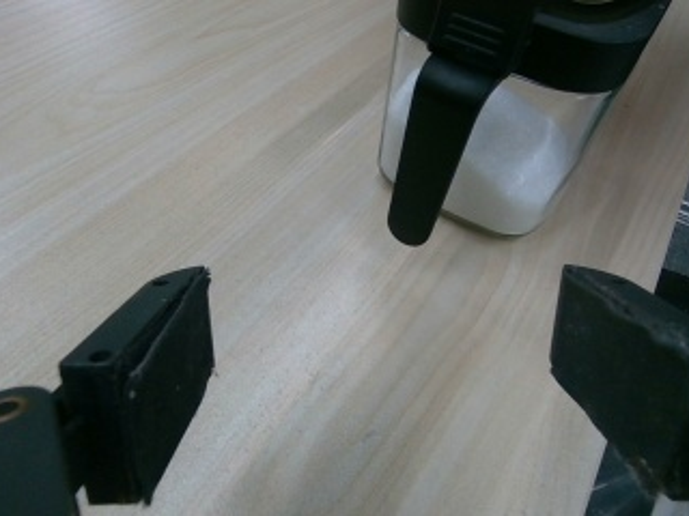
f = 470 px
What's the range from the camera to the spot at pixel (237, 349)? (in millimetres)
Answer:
151 millimetres
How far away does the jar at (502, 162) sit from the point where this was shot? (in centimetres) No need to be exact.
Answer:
16 centimetres
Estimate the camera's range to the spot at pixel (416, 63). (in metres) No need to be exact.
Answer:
0.15 metres
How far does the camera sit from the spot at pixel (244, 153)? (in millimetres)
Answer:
209 millimetres
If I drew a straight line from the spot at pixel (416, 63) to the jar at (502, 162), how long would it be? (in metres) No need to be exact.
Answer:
0.04 metres
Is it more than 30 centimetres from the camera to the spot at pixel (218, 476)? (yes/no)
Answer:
no
